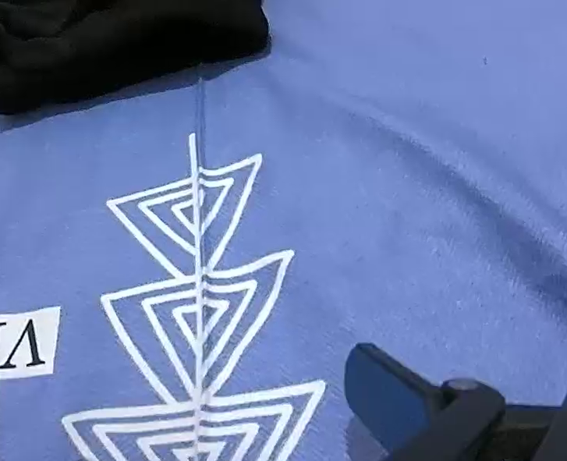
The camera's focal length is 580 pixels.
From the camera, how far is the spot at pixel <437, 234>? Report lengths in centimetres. 21.9cm
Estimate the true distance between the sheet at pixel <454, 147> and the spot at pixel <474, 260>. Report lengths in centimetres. 5.5cm
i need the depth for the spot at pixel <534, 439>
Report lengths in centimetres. 8.7cm
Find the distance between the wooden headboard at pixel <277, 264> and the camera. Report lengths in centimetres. no wooden headboard in view
